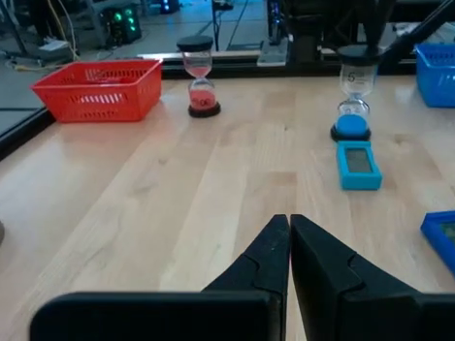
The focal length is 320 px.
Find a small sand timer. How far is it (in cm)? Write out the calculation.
Position in the image: (194, 45)
Edges: (194, 36), (202, 116)
Apparent span = √((202 - 194)² + (116 - 36)²) = 80 px
Physical span ≈ 10.3 cm
Depth = focal length · physical span / apparent span = 320 · 10.3 / 80 = 41.2 cm
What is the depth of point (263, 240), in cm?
8.3
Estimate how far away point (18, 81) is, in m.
3.218
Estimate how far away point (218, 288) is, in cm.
5.8
